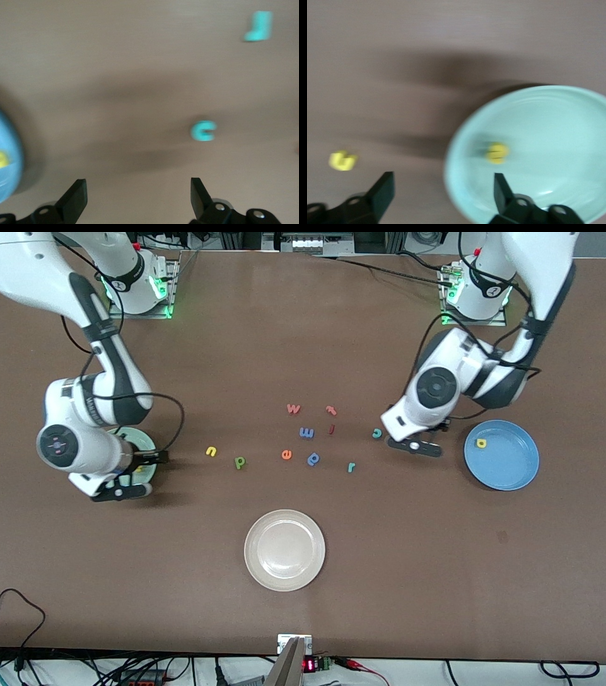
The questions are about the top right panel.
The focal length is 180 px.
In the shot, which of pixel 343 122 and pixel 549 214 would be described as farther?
pixel 343 122

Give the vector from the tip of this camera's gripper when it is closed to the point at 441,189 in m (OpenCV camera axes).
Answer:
(-0.011, 0.044, 0.078)

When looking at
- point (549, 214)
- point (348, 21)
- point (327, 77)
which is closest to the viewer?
point (549, 214)

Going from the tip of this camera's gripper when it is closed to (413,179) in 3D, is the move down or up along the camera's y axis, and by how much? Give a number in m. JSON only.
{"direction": "down", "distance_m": 0.030}

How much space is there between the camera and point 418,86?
195mm

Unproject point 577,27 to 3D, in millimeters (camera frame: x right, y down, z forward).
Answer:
(112, -80, 168)

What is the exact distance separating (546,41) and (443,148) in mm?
159

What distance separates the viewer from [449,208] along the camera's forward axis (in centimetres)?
25.3

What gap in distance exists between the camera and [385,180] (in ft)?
0.44

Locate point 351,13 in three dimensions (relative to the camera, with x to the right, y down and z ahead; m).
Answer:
(-0.103, -0.096, 0.174)

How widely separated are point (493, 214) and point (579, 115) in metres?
0.16

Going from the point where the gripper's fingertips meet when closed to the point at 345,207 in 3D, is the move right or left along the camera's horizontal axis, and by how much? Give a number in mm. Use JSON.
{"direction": "left", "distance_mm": 53}

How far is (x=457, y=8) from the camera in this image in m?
0.17

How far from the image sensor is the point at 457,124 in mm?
208

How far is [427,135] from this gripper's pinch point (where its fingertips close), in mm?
66

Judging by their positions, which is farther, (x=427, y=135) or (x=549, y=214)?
(x=427, y=135)

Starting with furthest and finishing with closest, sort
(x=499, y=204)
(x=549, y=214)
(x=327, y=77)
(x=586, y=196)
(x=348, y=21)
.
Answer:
(x=586, y=196) > (x=327, y=77) > (x=348, y=21) > (x=499, y=204) > (x=549, y=214)

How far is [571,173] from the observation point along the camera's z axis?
0.707 feet

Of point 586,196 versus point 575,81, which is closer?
point 575,81

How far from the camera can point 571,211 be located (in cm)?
9.7

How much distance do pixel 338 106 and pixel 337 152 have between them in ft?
0.21

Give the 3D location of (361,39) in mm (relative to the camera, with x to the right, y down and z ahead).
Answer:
(-98, -74, 182)

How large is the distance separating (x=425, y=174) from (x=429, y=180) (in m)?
0.01

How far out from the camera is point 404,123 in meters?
0.21

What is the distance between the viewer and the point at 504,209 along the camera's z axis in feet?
0.37

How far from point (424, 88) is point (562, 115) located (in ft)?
0.49

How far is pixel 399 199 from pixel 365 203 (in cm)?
16.3
